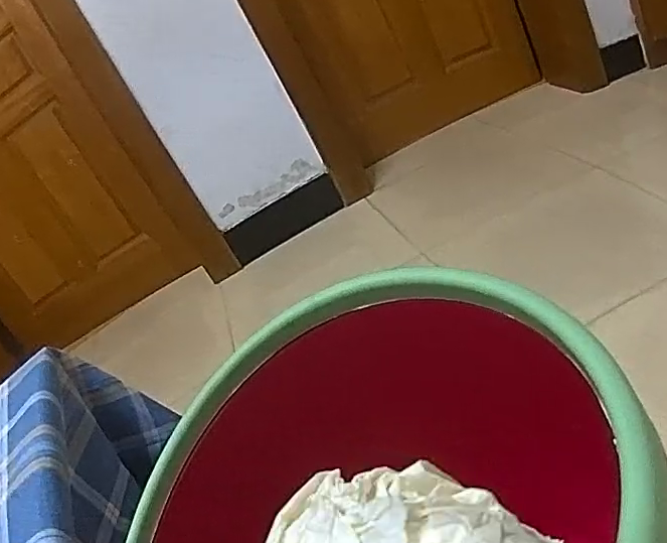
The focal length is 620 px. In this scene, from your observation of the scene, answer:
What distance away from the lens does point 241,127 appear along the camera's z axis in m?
1.705

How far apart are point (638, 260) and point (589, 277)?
0.105m

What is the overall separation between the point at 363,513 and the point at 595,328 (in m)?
0.987

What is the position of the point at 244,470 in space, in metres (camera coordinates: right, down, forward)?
(-0.048, 0.102, 0.311)

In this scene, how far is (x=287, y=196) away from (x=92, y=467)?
146.6cm

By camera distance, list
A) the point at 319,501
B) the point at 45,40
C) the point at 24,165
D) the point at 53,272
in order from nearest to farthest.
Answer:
the point at 319,501 → the point at 45,40 → the point at 24,165 → the point at 53,272

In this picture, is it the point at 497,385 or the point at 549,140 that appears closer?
the point at 497,385

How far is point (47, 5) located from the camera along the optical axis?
142.6 centimetres

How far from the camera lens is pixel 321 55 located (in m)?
1.892

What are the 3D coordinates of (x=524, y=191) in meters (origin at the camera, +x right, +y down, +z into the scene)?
(0.460, -0.211, 1.480)

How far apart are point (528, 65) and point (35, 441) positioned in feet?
7.016

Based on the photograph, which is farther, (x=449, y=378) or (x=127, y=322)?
(x=127, y=322)

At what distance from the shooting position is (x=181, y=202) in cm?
173.6

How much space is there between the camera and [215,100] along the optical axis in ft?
5.425

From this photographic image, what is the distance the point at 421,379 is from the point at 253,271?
5.026 feet

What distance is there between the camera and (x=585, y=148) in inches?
61.25

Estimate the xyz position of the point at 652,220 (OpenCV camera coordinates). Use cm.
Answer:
(64.9, -13.9, 117.3)

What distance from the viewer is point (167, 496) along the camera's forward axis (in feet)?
0.943

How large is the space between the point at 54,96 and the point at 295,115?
0.747m

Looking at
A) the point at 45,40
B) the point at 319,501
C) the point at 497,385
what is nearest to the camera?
the point at 319,501

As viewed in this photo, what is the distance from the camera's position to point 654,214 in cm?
118.9

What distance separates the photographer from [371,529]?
9.4 cm

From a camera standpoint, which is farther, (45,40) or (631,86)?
(631,86)
